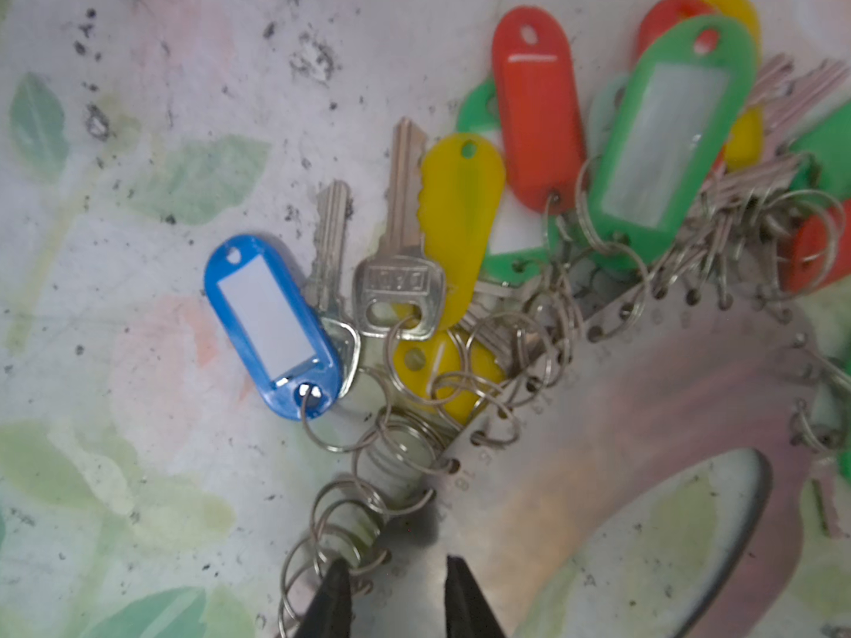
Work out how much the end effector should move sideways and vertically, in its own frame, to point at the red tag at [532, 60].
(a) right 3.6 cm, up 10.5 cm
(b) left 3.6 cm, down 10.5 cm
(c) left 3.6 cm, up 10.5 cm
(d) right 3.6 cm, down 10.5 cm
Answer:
(a) right 3.6 cm, up 10.5 cm
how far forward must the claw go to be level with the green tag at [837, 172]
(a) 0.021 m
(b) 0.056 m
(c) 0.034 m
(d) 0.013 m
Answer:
(b) 0.056 m
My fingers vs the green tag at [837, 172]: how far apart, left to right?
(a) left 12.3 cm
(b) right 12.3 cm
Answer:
(b) right 12.3 cm
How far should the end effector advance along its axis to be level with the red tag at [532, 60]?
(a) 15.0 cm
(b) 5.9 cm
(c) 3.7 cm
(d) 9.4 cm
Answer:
(b) 5.9 cm
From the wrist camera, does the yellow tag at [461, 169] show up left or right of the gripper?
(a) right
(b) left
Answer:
(a) right
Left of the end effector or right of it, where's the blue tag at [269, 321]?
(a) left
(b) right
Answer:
(a) left
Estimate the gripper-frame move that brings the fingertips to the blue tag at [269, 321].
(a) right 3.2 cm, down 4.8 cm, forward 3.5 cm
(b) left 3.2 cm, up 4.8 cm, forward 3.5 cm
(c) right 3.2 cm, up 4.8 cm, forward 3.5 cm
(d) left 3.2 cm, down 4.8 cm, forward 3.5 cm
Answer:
(b) left 3.2 cm, up 4.8 cm, forward 3.5 cm
